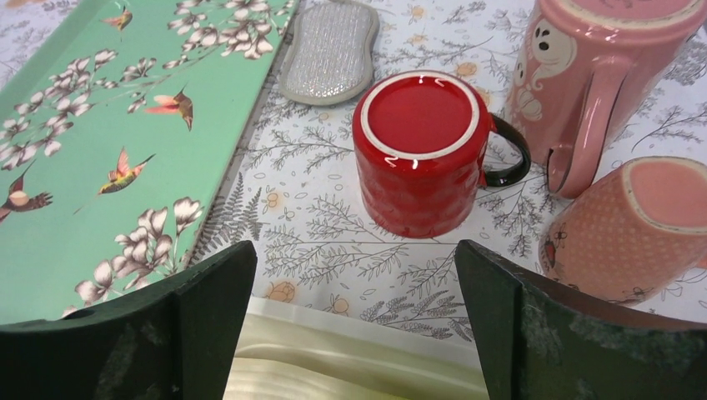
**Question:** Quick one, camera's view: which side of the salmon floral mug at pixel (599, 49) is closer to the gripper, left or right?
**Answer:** left

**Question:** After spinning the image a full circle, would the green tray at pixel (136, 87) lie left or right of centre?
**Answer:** left

